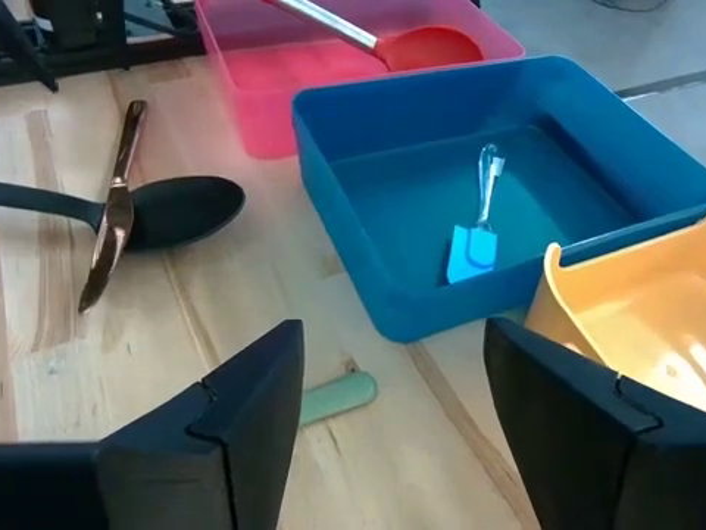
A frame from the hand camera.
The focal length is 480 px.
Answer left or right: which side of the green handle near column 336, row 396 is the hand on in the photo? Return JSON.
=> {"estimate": "right"}
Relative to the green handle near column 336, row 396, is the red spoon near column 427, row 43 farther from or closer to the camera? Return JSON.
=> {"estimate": "farther"}
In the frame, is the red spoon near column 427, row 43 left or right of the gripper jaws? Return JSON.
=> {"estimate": "right"}
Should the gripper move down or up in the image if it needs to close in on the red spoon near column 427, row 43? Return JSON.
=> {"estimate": "up"}
